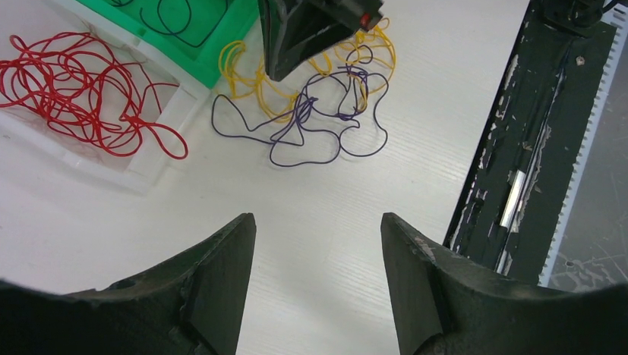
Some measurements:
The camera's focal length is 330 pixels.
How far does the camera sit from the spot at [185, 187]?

35.2 centimetres

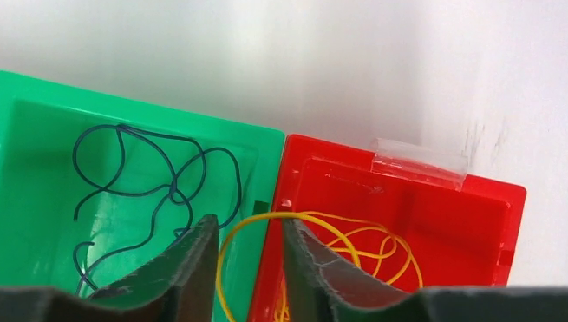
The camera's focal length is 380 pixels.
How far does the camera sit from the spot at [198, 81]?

23.3 centimetres

